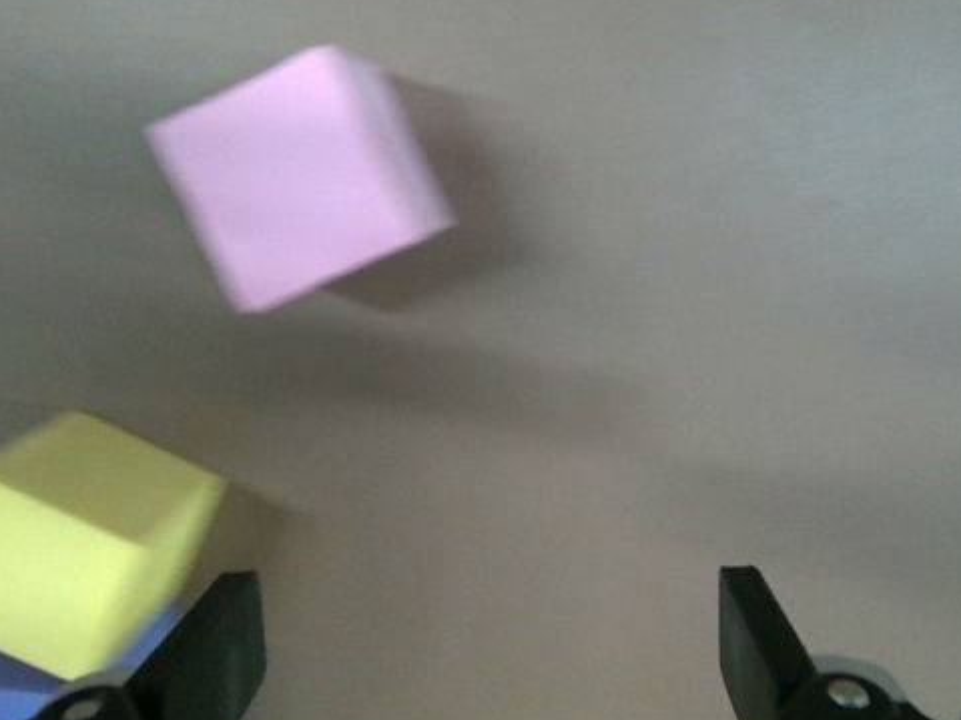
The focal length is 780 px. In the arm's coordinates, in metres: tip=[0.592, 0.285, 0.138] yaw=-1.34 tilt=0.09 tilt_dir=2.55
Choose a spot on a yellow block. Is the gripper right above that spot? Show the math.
Yellow block: at (69, 546)
Where the gripper would land: (536, 386)
Error right in the picture ≈ -0.152 m
Error up in the picture ≈ -0.037 m
Picture right, in the arm's axes = (cos(yaw), sin(yaw)) = (cos(-1.34), sin(-1.34)) = (0.229, -0.973)
Picture up, in the arm's axes = (-sin(yaw), cos(yaw)) = (0.973, 0.229)
Move = error right × picture right + error up × picture up = -0.152 × (0.229, -0.973) + (-0.037) × (0.973, 0.229) = (-0.071, 0.139) m
Goal = tip + move = (0.592, 0.285) + (-0.071, 0.139) = (0.521, 0.424) m
Length of the move = √((-0.071)² + 0.139²) = 0.156 m
Lined up (within 0.02 m)? 0.156 ≥ 0.02, so no
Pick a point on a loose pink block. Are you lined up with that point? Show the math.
Loose pink block: at (299, 203)
Where the gripper would land: (536, 386)
Error right in the picture ≈ -0.067 m
Error up in the picture ≈ 0.075 m
Picture right, in the arm's axes = (cos(yaw), sin(yaw)) = (cos(-1.34), sin(-1.34)) = (0.229, -0.973)
Picture up, in the arm's axes = (-sin(yaw), cos(yaw)) = (0.973, 0.229)
Move = error right × picture right + error up × picture up = -0.067 × (0.229, -0.973) + 0.075 × (0.973, 0.229) = (0.058, 0.082) m
Goal = tip + move = (0.592, 0.285) + (0.058, 0.082) = (0.650, 0.367) m
Length of the move = √(0.058² + 0.082²) = 0.100 m
Lined up (within 0.02 m)? 0.100 ≥ 0.02, so no
